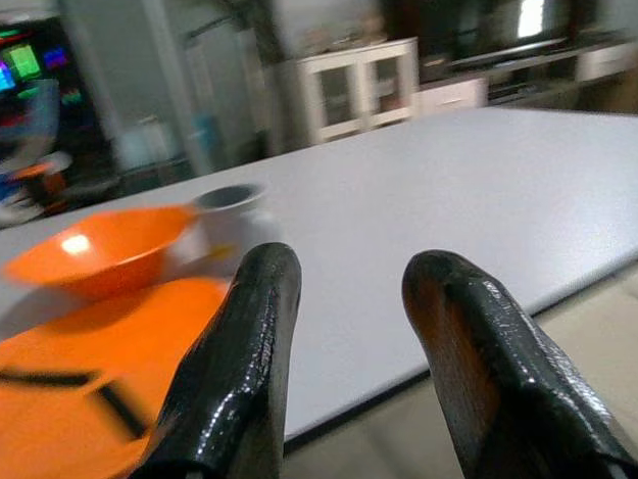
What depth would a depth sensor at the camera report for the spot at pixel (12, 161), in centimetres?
96.5cm.
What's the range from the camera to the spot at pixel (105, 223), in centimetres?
50.8cm.
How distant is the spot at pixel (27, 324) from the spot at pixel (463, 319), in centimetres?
46.4cm.
